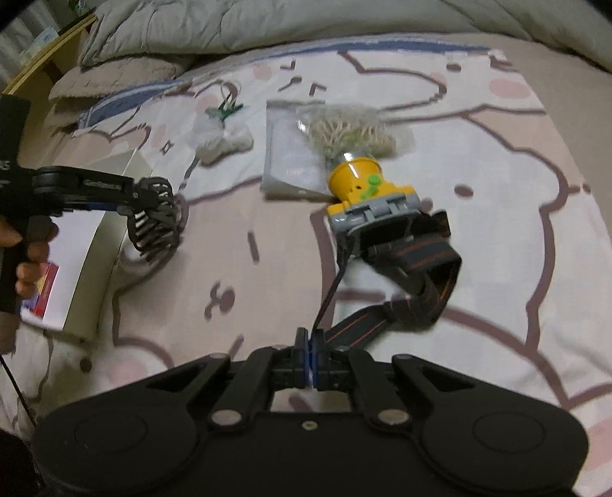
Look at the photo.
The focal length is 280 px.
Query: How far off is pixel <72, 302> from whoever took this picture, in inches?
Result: Estimated at 9.1 inches.
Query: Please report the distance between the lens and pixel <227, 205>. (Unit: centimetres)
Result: I'd estimate 29.6 centimetres.
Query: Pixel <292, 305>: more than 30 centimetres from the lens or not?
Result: No
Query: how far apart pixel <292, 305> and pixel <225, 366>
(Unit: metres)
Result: About 0.147 metres apart.
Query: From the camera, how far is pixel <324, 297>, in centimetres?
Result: That's 23.1 centimetres.
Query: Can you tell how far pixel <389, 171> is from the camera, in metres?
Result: Depth: 0.271 metres.
